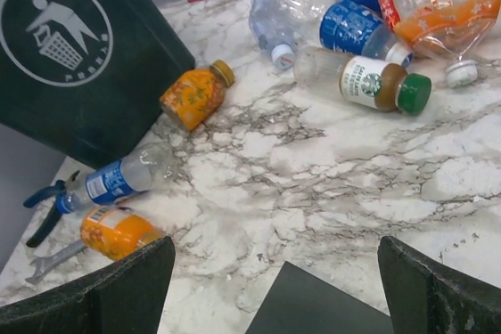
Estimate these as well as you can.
Is the small orange bottle located at [197, 93] too wide to fit between the fingers when they open to 4 centimeters? Answer yes or no.
Yes
Which is it in the photo: is the small orange bottle located at [197, 93] to the left or to the right of the blue-labelled bottle located at [345, 26]?
Left
In this photo, would you say the orange juice bottle located at [116, 232] is down or up from the small orange bottle located at [197, 93]?
Down
Judging by the photo, is the orange juice bottle located at [116, 232] more to the left or more to the right than the blue-labelled bottle located at [345, 26]?
Left
Taking the small orange bottle located at [197, 93] as the starting point, is the blue-labelled bottle located at [345, 26] up or down in the frame?
Up
